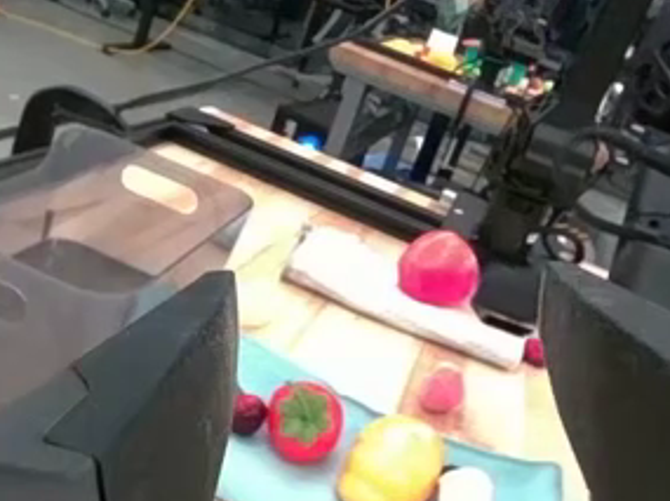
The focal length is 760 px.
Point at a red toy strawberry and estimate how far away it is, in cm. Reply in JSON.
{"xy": [304, 417], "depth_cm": 37.4}
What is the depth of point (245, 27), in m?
4.521
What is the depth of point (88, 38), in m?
4.653
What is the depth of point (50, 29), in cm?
466.2
